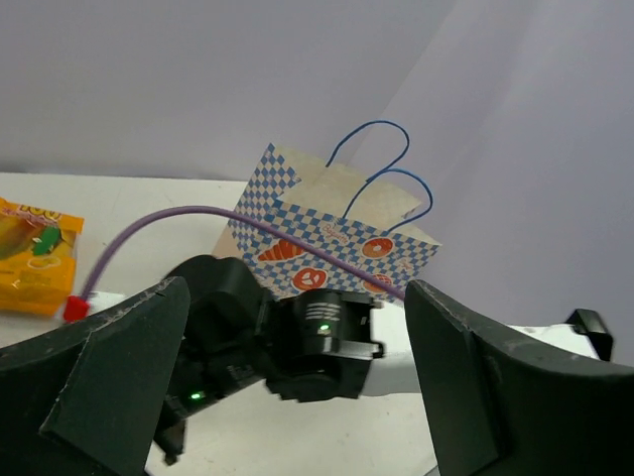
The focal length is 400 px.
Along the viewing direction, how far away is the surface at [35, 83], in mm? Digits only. 576
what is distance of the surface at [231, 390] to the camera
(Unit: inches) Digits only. 12.7
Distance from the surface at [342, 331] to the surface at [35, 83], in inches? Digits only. 23.6
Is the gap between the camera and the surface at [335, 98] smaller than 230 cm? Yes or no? yes
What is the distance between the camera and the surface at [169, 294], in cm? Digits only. 13.1
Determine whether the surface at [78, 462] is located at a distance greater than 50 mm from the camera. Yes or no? yes
